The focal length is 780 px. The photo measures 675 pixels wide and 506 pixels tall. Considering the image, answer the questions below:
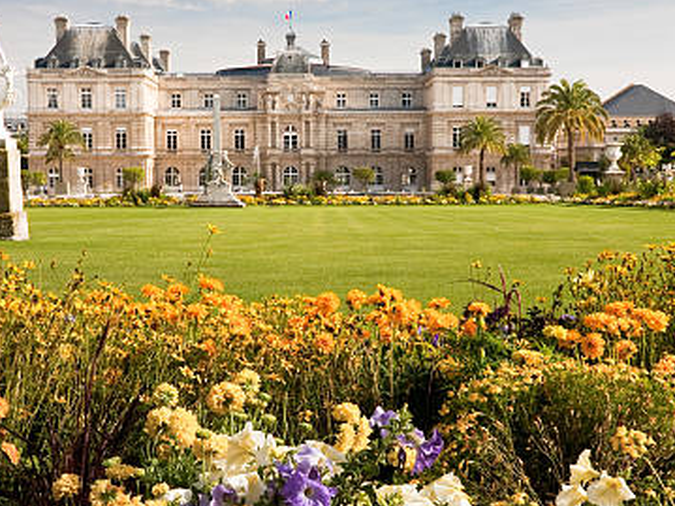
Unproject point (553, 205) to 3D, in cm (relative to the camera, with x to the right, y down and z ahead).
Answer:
(1043, -231, 3822)

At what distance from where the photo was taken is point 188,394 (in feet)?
13.1

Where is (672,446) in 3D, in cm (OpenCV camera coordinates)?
(145, 84, 353)

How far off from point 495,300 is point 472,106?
6532cm

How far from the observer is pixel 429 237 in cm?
1689

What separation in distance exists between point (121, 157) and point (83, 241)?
5715 cm

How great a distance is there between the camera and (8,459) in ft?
8.68

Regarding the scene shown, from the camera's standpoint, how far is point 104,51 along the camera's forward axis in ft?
230

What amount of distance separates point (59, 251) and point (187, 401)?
10.5 metres

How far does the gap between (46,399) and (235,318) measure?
112 cm

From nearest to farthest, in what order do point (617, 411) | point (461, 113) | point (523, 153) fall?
point (617, 411), point (523, 153), point (461, 113)

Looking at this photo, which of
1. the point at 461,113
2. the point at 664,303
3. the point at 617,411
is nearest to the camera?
the point at 617,411

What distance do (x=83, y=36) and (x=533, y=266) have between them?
6775 centimetres

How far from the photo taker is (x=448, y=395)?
13.2 feet

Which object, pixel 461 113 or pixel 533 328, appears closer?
pixel 533 328

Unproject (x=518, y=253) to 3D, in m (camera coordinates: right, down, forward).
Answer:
(3.05, -0.01, 13.41)

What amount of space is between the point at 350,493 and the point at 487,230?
1722 cm

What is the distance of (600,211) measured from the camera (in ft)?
101

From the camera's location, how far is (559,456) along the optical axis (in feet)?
12.0

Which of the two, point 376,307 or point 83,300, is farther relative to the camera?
point 83,300

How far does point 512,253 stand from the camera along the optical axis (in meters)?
13.4

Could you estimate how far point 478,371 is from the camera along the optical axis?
4.18 m

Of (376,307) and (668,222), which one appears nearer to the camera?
(376,307)
